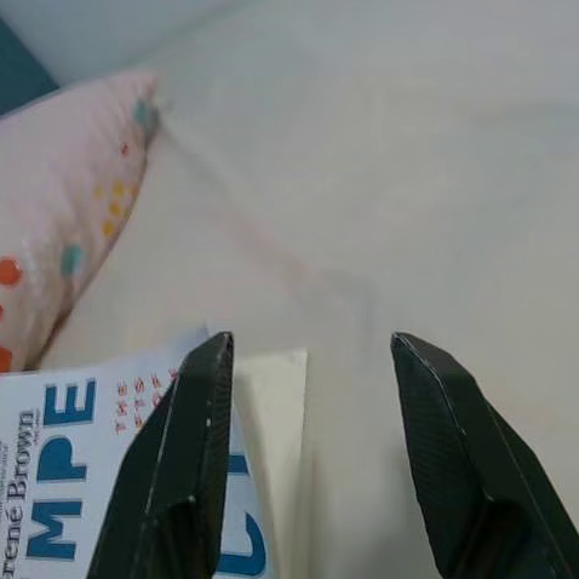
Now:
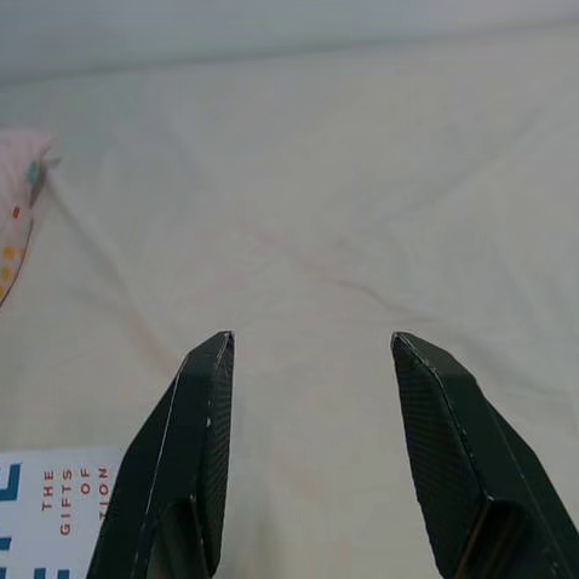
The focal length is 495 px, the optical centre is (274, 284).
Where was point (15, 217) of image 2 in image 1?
[124, 154]
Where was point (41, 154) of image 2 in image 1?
[149, 94]
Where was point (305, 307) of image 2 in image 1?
[456, 158]
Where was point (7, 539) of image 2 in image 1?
[84, 467]
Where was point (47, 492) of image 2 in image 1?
[121, 410]
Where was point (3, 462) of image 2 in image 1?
[79, 378]
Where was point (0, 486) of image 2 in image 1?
[78, 406]
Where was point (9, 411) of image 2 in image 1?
[110, 338]
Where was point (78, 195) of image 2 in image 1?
[187, 124]
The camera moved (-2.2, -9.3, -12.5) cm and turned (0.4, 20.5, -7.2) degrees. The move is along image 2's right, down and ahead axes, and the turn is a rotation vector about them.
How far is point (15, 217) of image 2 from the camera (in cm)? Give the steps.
Match in image 1: (124, 154)
Lens distortion: small
Corrected for the turn = (124, 154) rotated by (-0.4, -20.5, 7.2) degrees = (-80, 99)
Shift in y = 99 − 217 = -118 px
Pixels from centre = 99 − 284 = -185 px
Depth = (focal length × move down − pixels from centre × move ahead) / shift = (495 × (-9.3) − (-185) × (-12.5)) / (-118) = (-4603.5 − 2312.5) / (-118) = -6916 / (-118) = 58.6 cm
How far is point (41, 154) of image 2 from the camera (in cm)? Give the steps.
Match in image 1: (149, 94)
Lens distortion: small
Corrected for the turn = (149, 94) rotated by (-0.4, -20.5, 7.2) degrees = (-36, 38)
Shift in y = 38 − 154 = -116 px
Pixels from centre = 38 − 284 = -246 px
Depth = (focal length × move down − pixels from centre × move ahead) / shift = (495 × (-9.3) − (-246) × (-12.5)) / (-116) = (-4603.5 − 3075) / (-116) = -7678.5 / (-116) = 66.2 cm
